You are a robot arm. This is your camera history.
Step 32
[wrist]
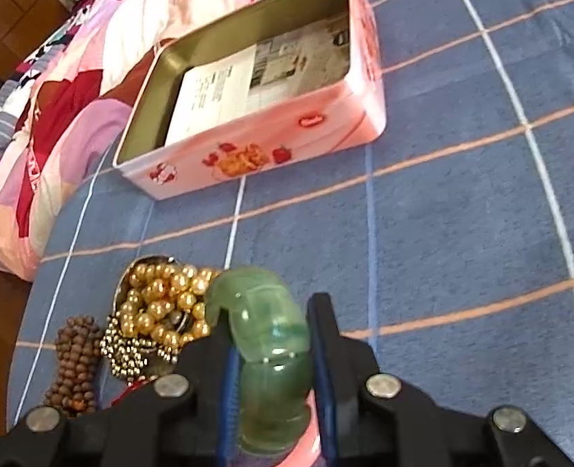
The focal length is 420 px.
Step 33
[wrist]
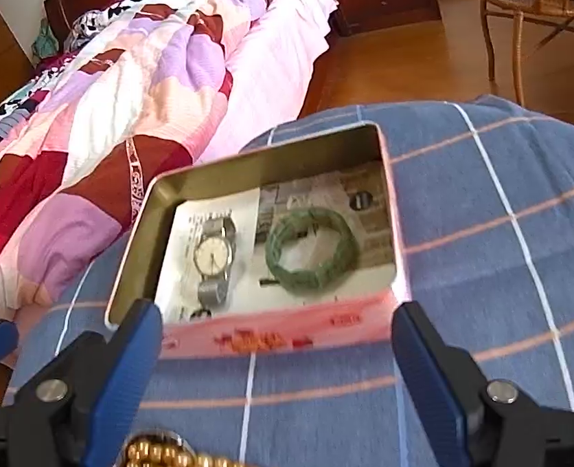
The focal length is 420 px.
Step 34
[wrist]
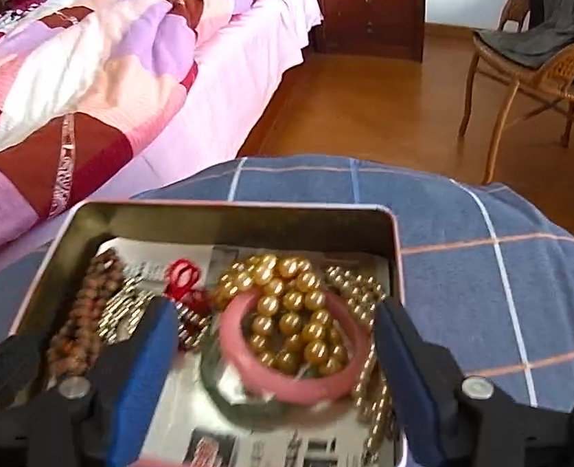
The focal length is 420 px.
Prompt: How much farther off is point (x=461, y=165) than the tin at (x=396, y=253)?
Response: 109.2 centimetres

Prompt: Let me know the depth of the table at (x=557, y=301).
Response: 21.8 centimetres

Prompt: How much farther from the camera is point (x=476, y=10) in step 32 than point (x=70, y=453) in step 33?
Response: 17.9 centimetres

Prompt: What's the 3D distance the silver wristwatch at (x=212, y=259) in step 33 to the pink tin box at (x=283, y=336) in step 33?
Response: 9.3 centimetres

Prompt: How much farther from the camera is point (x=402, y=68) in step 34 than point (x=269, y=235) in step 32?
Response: 157.2 centimetres

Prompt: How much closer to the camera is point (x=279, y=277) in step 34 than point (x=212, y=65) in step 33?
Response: 67.3 centimetres

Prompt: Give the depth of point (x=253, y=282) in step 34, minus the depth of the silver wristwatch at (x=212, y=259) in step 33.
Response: -8.7 centimetres

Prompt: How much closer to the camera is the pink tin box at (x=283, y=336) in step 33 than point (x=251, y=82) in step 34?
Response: 91.7 centimetres

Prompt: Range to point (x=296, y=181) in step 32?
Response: 25.7 centimetres

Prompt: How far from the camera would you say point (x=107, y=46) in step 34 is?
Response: 70.0 centimetres

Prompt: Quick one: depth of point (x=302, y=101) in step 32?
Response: 22.1 centimetres

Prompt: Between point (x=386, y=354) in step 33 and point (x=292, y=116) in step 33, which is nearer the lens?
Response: Point (x=386, y=354) in step 33

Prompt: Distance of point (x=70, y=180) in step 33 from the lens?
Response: 77.2 centimetres

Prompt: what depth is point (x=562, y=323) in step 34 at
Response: 20.8 centimetres

